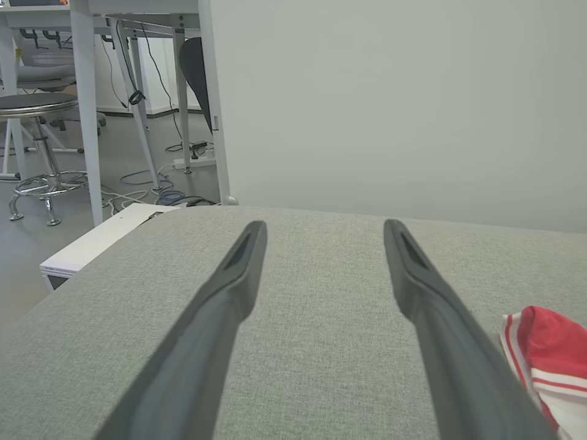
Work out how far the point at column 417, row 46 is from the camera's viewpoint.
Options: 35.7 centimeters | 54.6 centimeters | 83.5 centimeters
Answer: 54.6 centimeters
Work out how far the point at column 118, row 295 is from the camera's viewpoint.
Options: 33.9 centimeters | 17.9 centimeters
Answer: 33.9 centimeters
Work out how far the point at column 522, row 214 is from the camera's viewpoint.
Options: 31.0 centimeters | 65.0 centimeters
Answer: 65.0 centimeters
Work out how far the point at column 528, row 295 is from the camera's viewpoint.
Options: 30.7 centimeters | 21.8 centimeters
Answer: 30.7 centimeters
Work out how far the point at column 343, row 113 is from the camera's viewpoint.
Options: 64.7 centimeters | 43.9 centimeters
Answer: 64.7 centimeters
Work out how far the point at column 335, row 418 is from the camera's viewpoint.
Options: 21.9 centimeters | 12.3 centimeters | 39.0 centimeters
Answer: 21.9 centimeters
